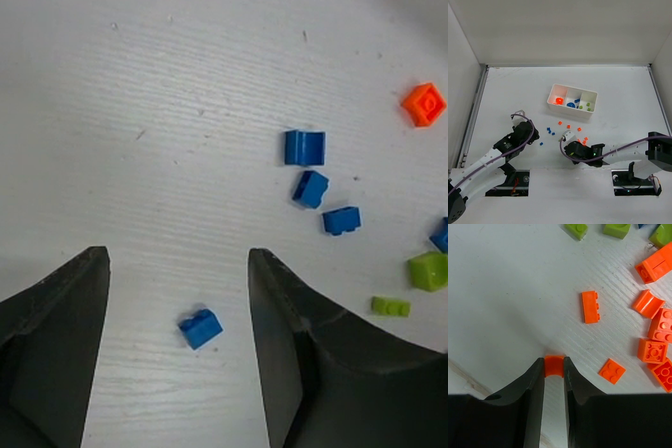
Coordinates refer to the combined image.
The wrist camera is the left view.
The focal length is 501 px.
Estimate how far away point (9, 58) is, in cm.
19.1
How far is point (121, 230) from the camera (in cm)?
20.9
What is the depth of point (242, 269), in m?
0.229
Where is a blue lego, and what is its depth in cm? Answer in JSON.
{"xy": [201, 328], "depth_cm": 21.6}
